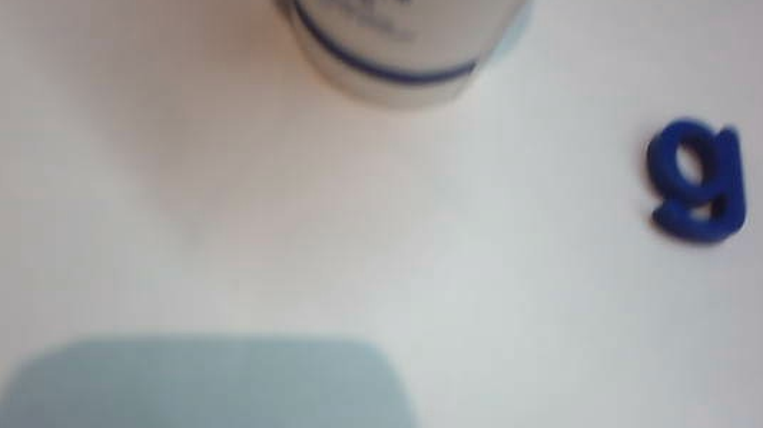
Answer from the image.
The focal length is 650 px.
How much is the width of the blue letter at (699, 176)? In cm, please. Tell me briefly.
=> The width of the blue letter at (699, 176) is 2.2 cm.
What's the physical length of the blue letter at (699, 176)? In cm, please. Tell me briefly.
=> Physically, the blue letter at (699, 176) is about 3.3 cm in length.
